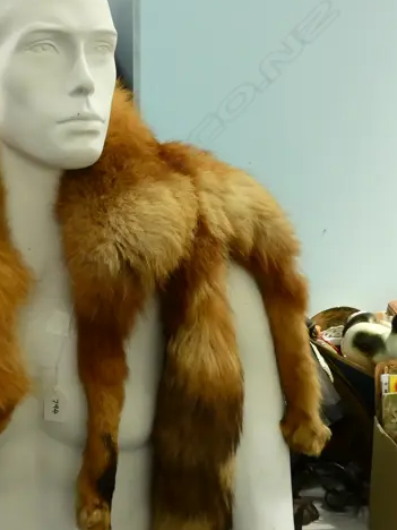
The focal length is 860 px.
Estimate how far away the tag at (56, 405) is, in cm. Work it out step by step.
Edge pixels: (55, 387), (55, 422)
Physical size ≈ 3.4 cm
Size in pixels = 422 - 387 = 35 px
Distance from the camera = focal length · physical size / size in pixels = 860 · 3.4 / 35 = 83.5 cm
